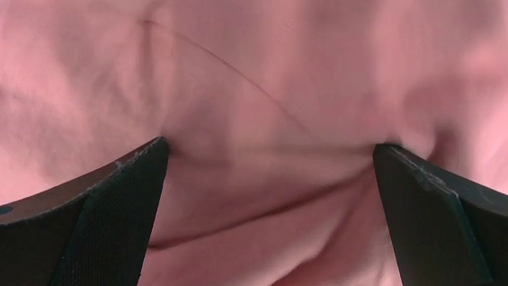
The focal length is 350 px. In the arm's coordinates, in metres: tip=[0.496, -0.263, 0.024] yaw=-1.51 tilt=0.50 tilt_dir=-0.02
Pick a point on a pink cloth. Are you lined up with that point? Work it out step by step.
Pink cloth: pixel (282, 30)
Spot straight below the gripper: (274, 145)
Offset right in the image ≈ 0.004 m
Offset up in the image ≈ 0.049 m
Image right, in the arm's axes = (cos(yaw), sin(yaw)) = (cos(-1.51), sin(-1.51)) = (0.061, -0.998)
Image up, in the arm's axes = (-sin(yaw), cos(yaw)) = (0.998, 0.061)
Move = offset right × image right + offset up × image up = 0.004 × (0.061, -0.998) + 0.049 × (0.998, 0.061) = (0.049, -0.001) m
New position = tip + move = (0.496, -0.263) + (0.049, -0.001) = (0.545, -0.264) m
Distance to move = √(0.049² + (-0.001)²) = 0.049 m
Lined up (within 0.02 m)? 0.049 ≥ 0.02, so no
